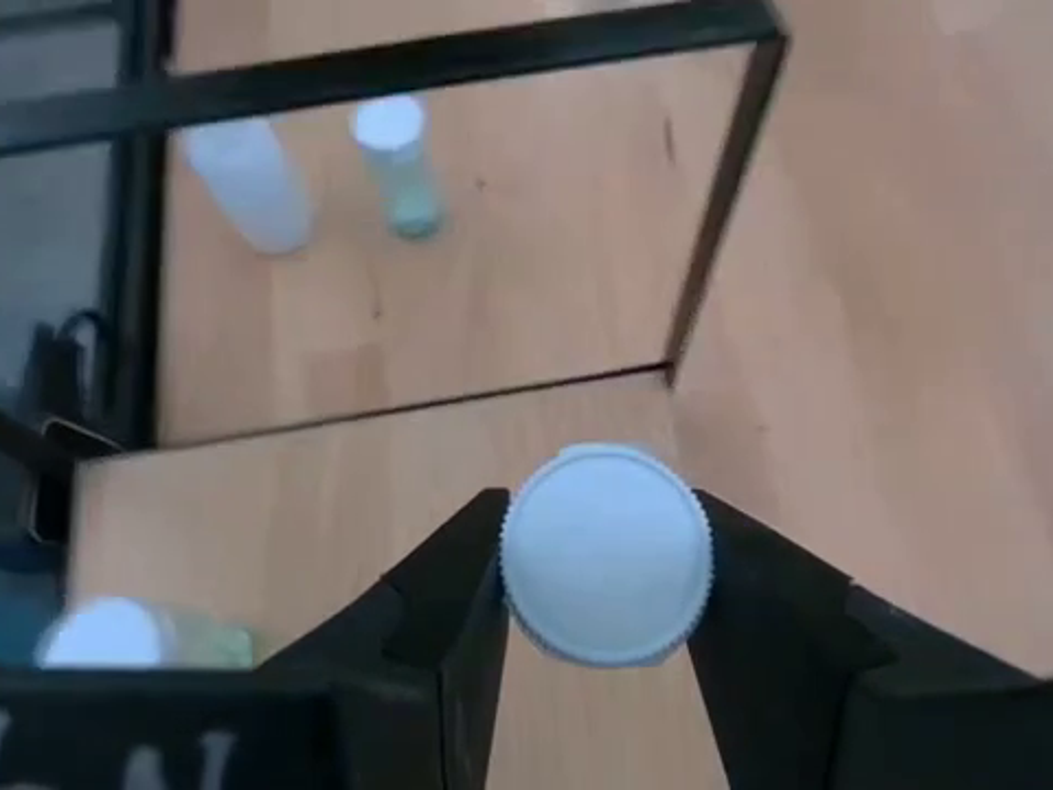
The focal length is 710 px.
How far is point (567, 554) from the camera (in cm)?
8.7
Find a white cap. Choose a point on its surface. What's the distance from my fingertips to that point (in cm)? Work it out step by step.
Where the fingertips would meet: pixel (599, 514), depth: about 10.9 cm
White cap: pixel (604, 545), depth: about 8.7 cm
Forward = object depth - fingertip depth = 8.7 - 10.9 = -2.2 cm
Right of the fingertips: about -0.2 cm
Down from the fingertips: about 0.0 cm
Straight-line distance = sqrt(forward^2 + right^2 + down^2) = sqrt((-2.2)^2 + (-0.2)^2 + 0.0^2) = 2.2 cm
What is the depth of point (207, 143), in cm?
26.1
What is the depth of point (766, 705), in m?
0.074
